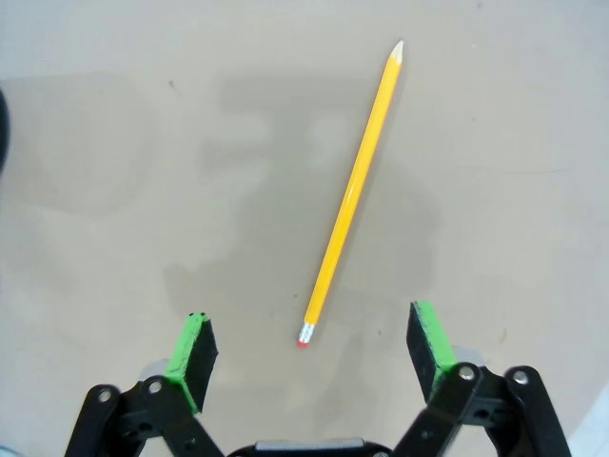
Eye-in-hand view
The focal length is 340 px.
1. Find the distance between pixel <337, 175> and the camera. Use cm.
17.7 cm
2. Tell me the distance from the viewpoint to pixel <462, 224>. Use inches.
7.5 in
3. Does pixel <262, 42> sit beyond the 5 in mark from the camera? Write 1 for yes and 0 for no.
1
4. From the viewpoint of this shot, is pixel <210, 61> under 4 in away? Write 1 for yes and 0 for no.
0
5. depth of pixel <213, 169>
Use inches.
6.8 in
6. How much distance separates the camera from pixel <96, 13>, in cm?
14.1 cm
